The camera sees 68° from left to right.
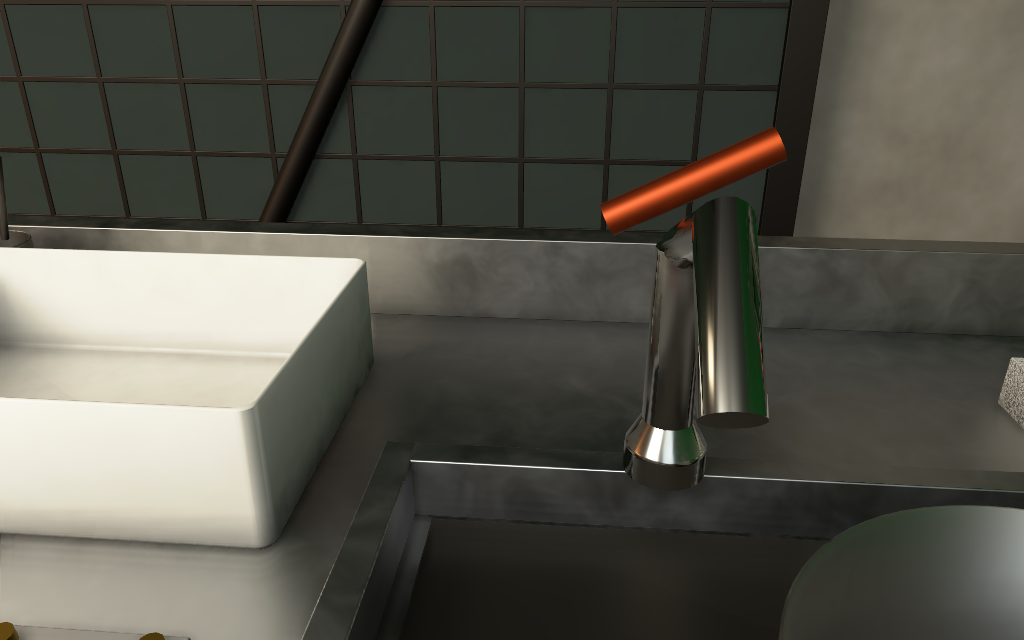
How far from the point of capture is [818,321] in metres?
1.066

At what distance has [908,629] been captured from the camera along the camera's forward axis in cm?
50.6

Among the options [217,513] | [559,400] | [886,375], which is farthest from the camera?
[886,375]

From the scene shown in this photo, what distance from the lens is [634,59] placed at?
153.0 centimetres

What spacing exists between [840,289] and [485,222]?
2.760 feet

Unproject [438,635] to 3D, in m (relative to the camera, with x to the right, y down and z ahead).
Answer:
(-0.053, 0.227, 0.551)

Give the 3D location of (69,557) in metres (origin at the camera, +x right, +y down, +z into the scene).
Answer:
(-0.374, 0.201, 0.647)

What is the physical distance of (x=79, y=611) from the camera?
0.592 m

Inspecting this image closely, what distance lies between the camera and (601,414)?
862 mm

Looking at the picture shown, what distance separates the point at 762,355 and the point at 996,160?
164.8 cm

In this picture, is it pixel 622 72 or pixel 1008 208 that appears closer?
pixel 622 72

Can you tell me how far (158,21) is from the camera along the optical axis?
1.579 meters

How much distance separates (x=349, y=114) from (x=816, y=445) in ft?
3.916

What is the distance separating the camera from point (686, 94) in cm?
154.9

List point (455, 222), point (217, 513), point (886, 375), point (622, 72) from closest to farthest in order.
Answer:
point (217, 513), point (886, 375), point (622, 72), point (455, 222)

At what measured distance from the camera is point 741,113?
1.554 m

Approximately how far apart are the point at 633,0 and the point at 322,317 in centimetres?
104.3

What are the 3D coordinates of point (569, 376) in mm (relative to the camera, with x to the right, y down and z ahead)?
(71, 70, 944)

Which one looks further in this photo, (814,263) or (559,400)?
(814,263)

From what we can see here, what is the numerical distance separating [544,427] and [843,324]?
49.5 cm

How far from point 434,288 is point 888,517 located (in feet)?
2.400

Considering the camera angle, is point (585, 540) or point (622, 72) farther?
point (622, 72)

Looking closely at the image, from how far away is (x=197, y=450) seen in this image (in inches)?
24.22
